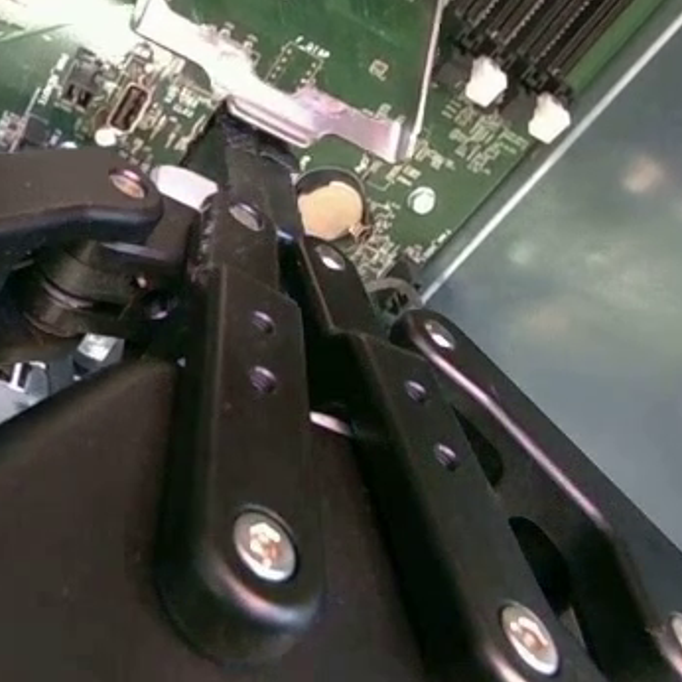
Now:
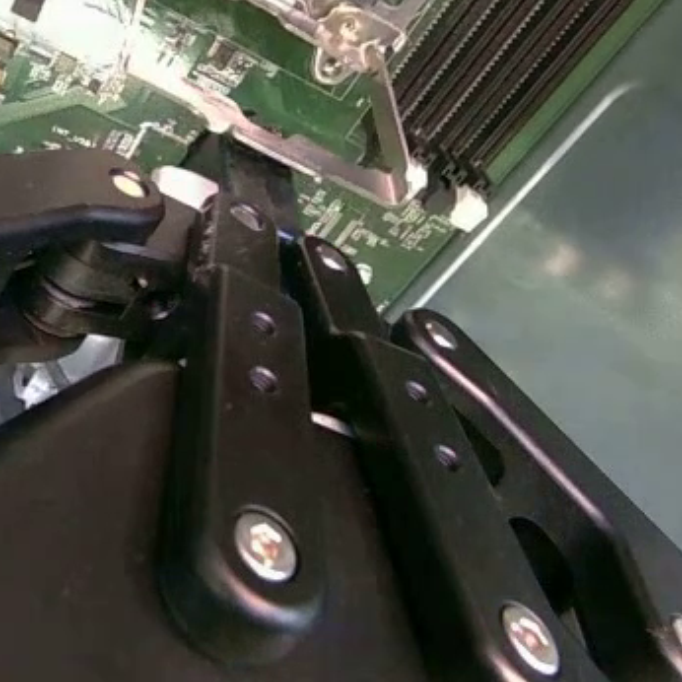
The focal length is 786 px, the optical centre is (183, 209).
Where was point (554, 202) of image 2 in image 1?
[642, 109]
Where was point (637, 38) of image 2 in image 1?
out of view
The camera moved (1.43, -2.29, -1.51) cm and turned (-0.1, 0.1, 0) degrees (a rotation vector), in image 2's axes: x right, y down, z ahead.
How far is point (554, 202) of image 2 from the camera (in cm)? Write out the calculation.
Match in image 1: (642, 109)
Lens distortion: small
Corrected for the turn = (642, 109) rotated by (0.1, -0.1, 0) degrees = (640, 108)
Parallax in y = 108 − 202 = -94 px
Pixels from centre = 108 − 209 = -101 px
Depth = (focal length × move down − pixels from centre × move ahead) ÷ parallax = (786 × (-2.29) − (-101) × (-1.51)) ÷ (-94) = (-1799.94 − 152.51) ÷ (-94) = -1952.45 ÷ (-94) = 20.8 cm
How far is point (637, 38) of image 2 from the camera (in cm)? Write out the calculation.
Match in image 1: out of view, so can't triangulate
Estimated depth ≈ 19.6 cm
